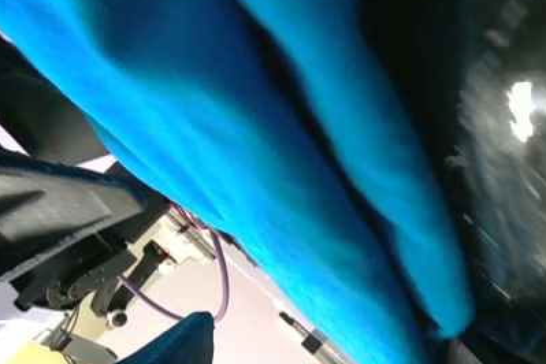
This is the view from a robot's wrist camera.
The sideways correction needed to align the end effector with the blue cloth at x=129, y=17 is 2.1 centimeters to the left.
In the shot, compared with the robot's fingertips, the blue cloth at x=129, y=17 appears higher.
